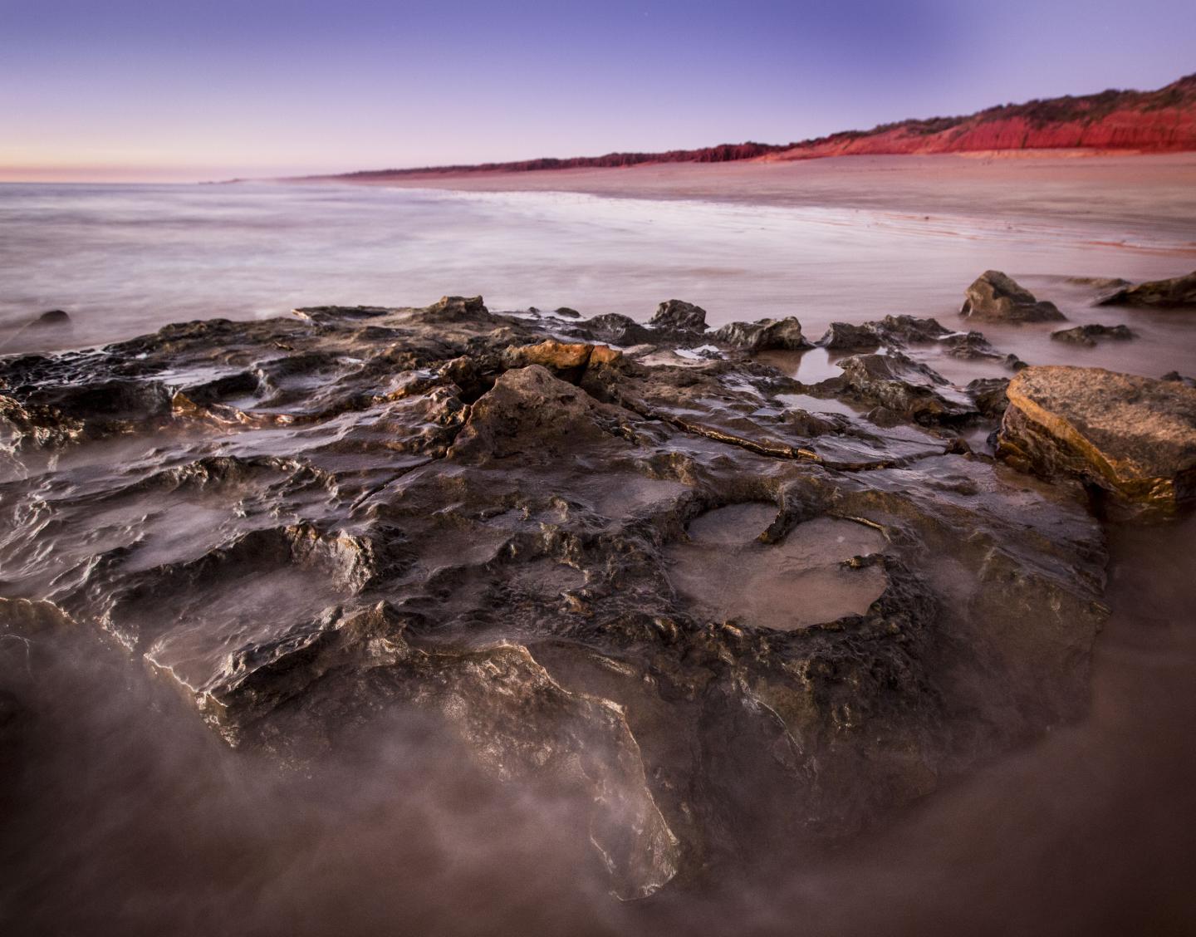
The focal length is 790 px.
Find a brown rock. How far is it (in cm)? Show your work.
Pixel: (1005, 301)
Edges: (967, 292), (1066, 317)
Size in the image = √((1066 − 967)² + (317 − 292)²) = 102 px
Actual size ≈ 59.6 cm
Depth = focal length × actual size / size in the image = 790 × 59.6 / 102 = 461.6 cm
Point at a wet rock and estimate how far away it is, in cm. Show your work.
Pixel: (904, 388)
Edges: (839, 364), (973, 413)
Size in the image = √((973 − 839)² + (413 − 364)²) = 143 px
Actual size ≈ 55.4 cm
Depth = focal length × actual size / size in the image = 790 × 55.4 / 143 = 306.1 cm
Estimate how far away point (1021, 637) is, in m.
1.85
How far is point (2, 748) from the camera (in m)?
1.66
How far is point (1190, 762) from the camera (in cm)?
168.9
